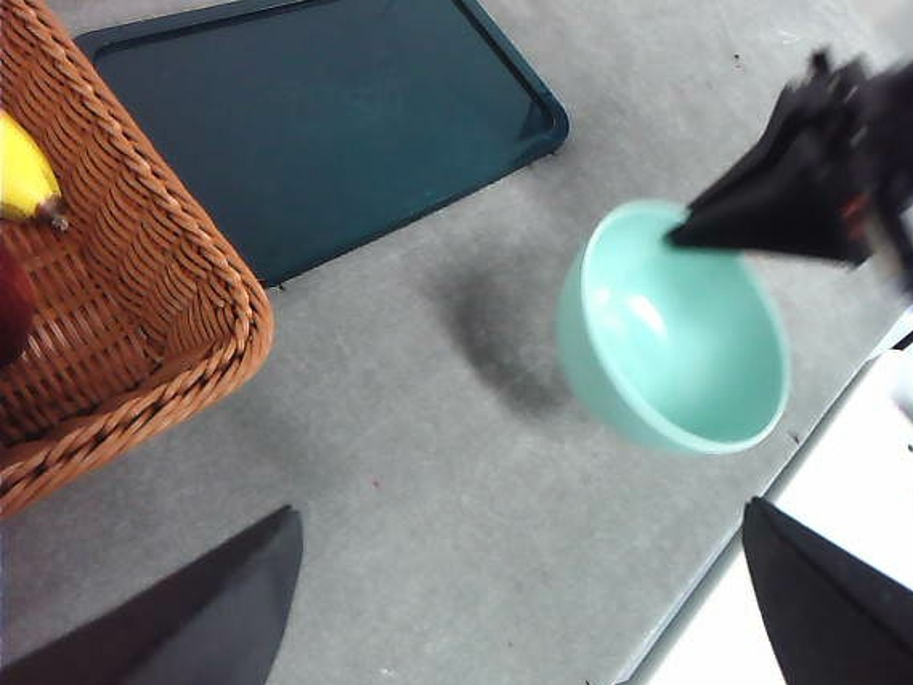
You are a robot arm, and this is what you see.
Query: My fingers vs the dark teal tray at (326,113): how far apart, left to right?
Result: 115 mm left.
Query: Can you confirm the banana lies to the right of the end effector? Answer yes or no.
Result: No.
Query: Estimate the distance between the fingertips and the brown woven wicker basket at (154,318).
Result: About 255 mm.
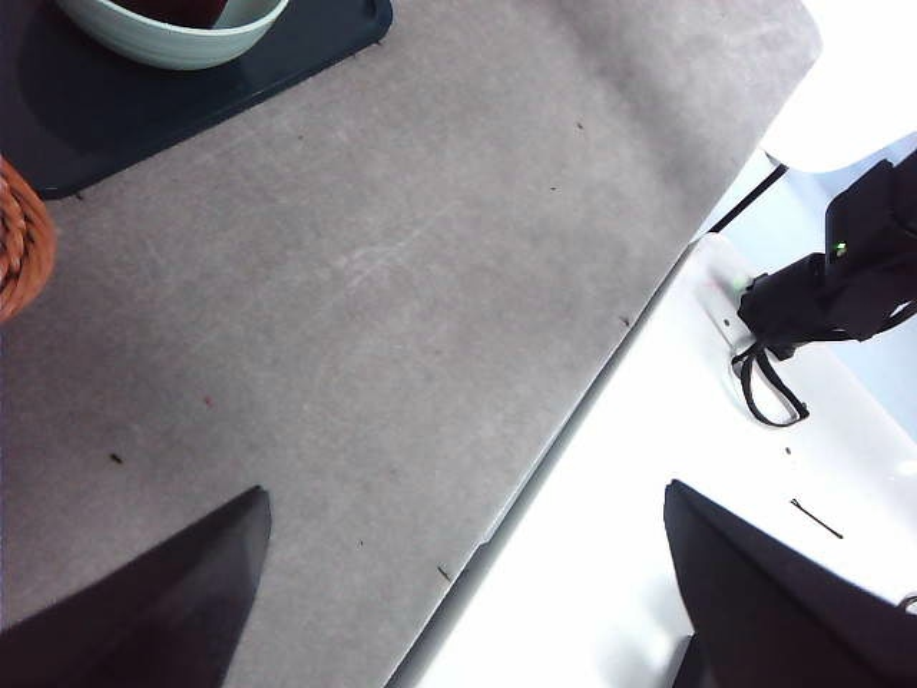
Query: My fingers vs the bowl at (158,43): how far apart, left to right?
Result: 139 mm left.
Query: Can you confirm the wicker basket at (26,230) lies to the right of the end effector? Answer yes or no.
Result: No.
